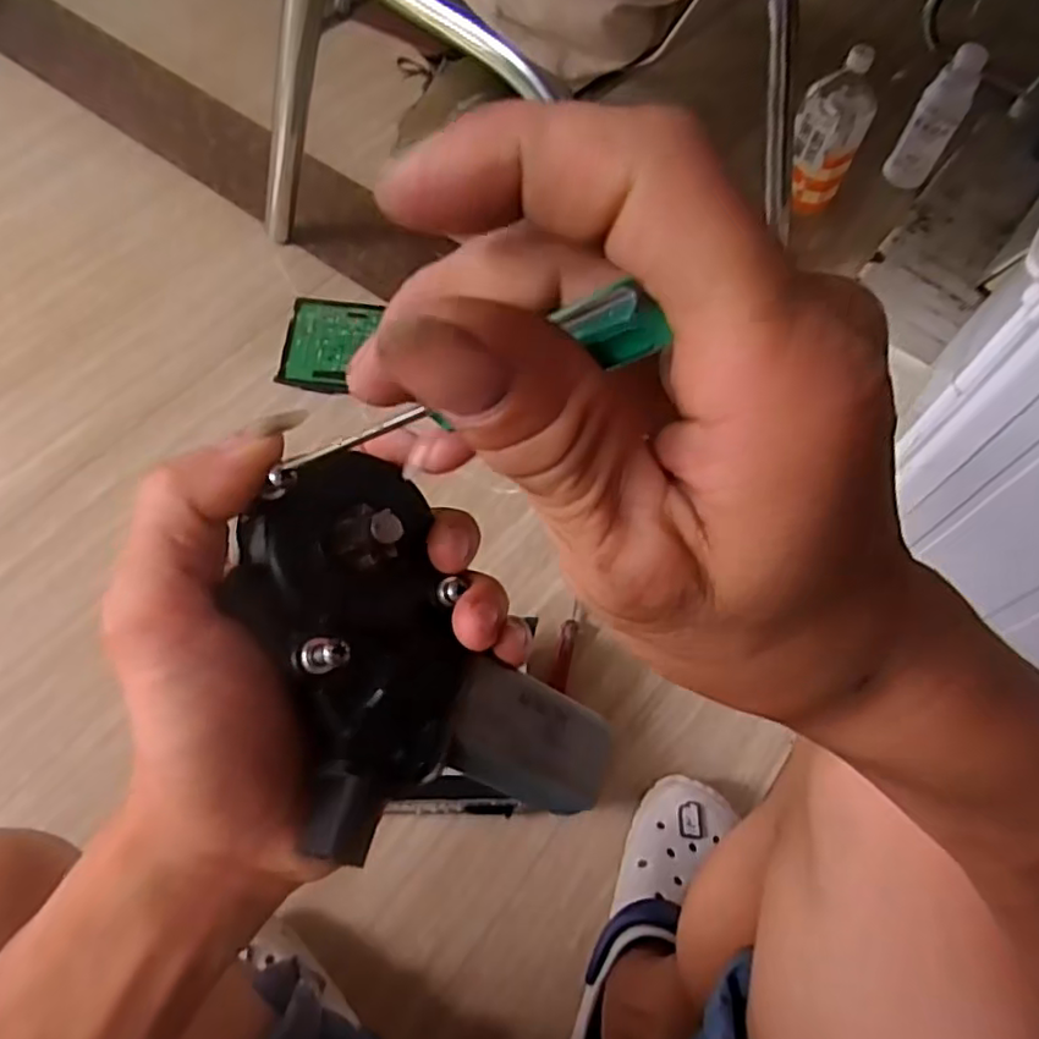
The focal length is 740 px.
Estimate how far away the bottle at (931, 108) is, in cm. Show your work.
Edge pixels: (979, 43), (893, 187)
Actual size: about 21.8 cm
Apparent size = sqrt((979 - 893)^2 + (187 - 43)^2) = 168 px
Depth = focal length * actual size / apparent size = 740 * 21.8 / 168 = 96.0 cm
